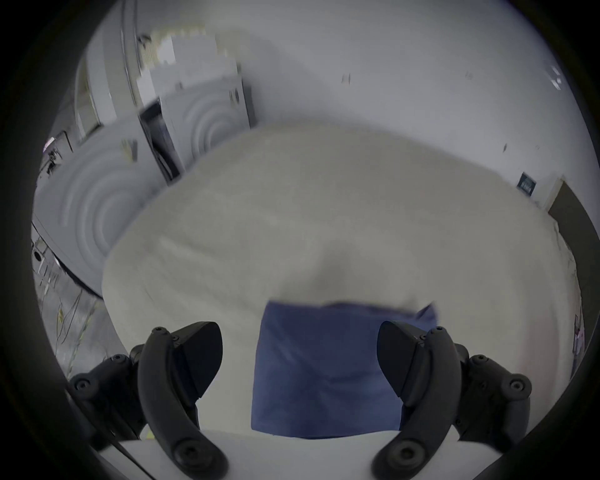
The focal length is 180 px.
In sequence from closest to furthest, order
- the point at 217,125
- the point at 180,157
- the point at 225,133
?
the point at 180,157, the point at 217,125, the point at 225,133

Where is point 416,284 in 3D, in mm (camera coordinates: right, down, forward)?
(183, 70, 237)

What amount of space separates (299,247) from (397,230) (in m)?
0.189

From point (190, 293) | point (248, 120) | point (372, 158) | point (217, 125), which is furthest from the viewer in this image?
point (248, 120)

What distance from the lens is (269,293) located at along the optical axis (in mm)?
252

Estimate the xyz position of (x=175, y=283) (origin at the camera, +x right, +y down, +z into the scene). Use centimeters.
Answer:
(-23.0, 7.9, 26.7)

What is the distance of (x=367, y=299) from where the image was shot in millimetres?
234

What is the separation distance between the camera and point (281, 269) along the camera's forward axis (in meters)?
0.276

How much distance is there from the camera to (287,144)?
1.952ft

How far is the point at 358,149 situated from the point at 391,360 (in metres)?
0.622

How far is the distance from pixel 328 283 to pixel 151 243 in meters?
0.422

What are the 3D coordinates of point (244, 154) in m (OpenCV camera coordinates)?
(-0.201, -0.311, 0.571)

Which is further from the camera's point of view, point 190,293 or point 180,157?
point 180,157

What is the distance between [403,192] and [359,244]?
21.2cm

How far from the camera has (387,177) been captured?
42.0 centimetres

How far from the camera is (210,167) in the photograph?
54.1cm

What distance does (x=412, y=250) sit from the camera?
0.903ft

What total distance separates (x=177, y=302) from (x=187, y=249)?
11.6 centimetres

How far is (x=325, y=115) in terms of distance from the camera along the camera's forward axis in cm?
85.3

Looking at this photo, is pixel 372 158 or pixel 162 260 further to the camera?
pixel 372 158

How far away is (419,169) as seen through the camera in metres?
0.459

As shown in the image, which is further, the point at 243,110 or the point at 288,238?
the point at 243,110

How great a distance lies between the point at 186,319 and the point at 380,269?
321mm
